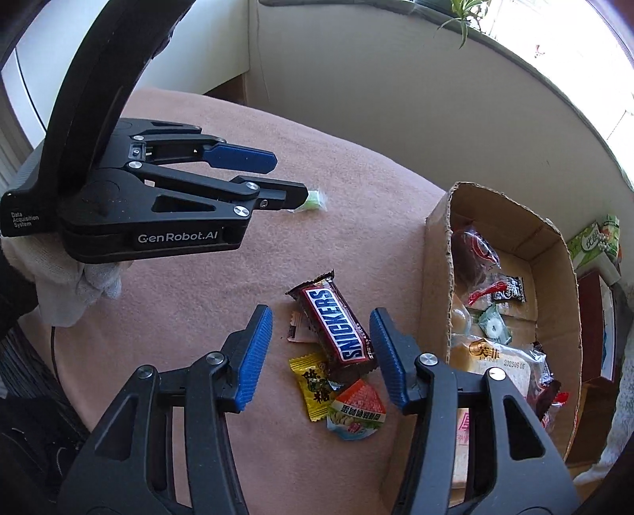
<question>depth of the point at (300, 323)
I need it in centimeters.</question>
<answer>16.8 centimeters</answer>
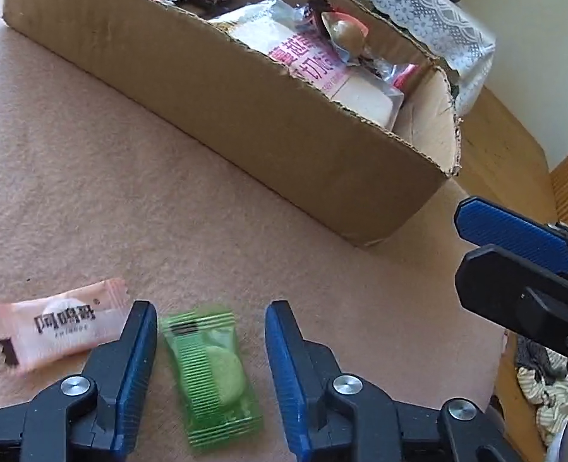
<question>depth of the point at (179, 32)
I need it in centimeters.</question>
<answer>13.4 centimeters</answer>
